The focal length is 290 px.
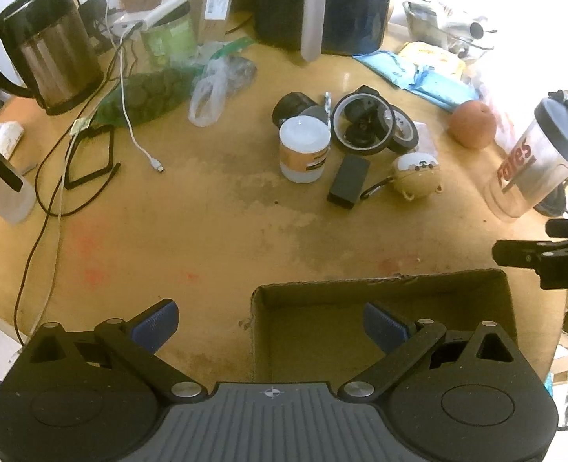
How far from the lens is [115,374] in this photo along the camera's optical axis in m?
0.058

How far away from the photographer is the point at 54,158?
0.362 m

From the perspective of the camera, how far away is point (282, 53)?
47.1 centimetres

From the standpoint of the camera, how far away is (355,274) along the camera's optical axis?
0.962 feet

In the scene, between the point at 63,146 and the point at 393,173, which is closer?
the point at 393,173

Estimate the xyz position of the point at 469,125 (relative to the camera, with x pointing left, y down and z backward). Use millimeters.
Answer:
(-274, -156, -345)

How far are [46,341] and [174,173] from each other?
30.2cm

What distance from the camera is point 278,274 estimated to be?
0.291 m

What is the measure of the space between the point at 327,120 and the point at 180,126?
0.677ft

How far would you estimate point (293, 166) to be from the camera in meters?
0.312

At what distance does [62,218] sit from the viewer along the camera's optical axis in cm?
31.3

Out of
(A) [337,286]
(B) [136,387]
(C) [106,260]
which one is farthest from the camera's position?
(C) [106,260]

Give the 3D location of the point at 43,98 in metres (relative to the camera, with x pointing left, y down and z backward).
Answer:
(0.458, -0.260, -0.372)

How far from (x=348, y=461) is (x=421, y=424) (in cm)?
1.8

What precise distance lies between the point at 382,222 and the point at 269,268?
0.452ft

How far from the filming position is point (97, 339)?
0.079 meters

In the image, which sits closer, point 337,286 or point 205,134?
point 337,286

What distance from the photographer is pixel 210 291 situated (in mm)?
281

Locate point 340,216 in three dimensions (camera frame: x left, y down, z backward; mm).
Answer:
(-63, -16, -321)

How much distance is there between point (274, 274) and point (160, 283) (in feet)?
0.394

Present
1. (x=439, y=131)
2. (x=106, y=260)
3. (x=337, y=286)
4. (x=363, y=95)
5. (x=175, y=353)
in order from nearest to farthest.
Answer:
(x=337, y=286) → (x=175, y=353) → (x=106, y=260) → (x=363, y=95) → (x=439, y=131)

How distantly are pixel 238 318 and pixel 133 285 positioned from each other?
0.121 meters

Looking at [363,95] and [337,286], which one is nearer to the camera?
[337,286]
